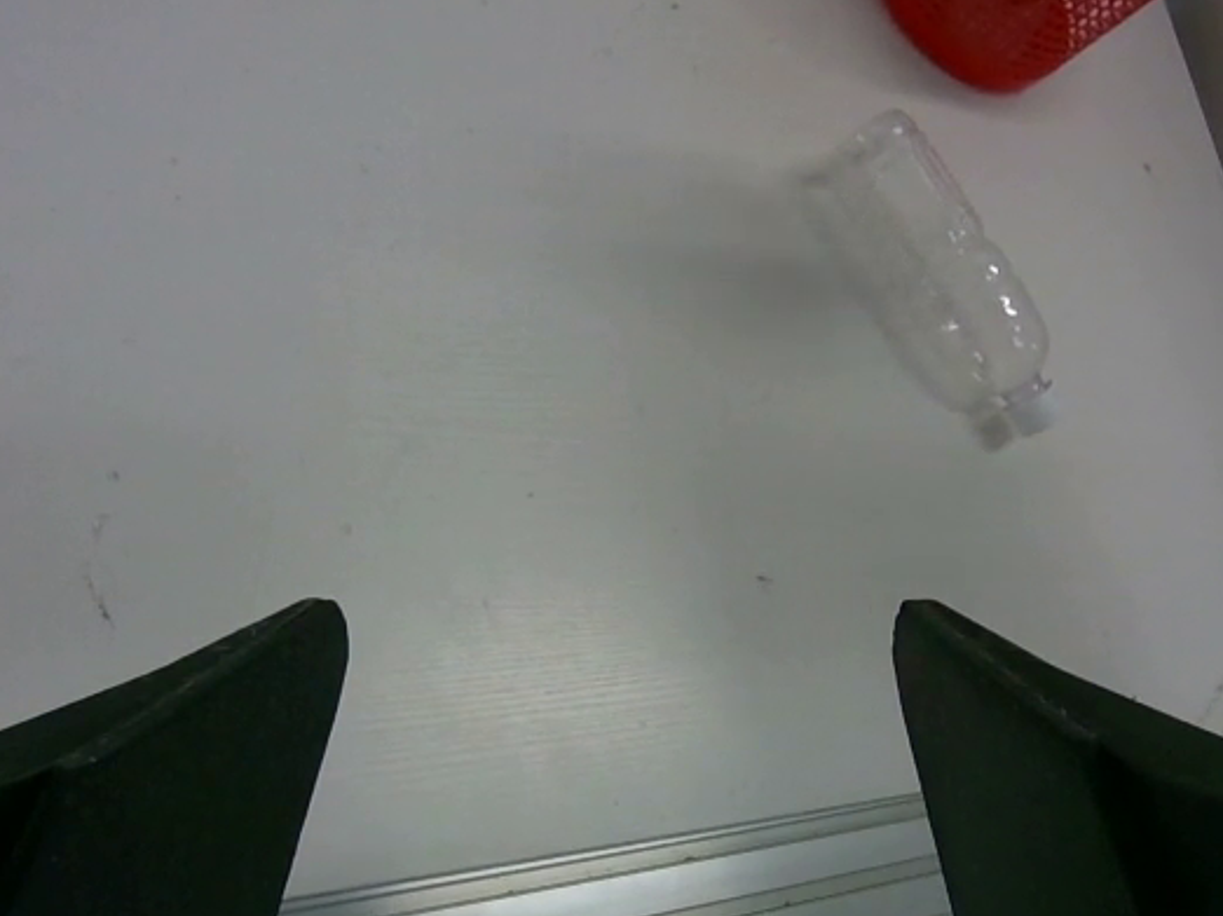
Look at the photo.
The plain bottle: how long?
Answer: 21.9cm.
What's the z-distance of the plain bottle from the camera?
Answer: 57.0cm.
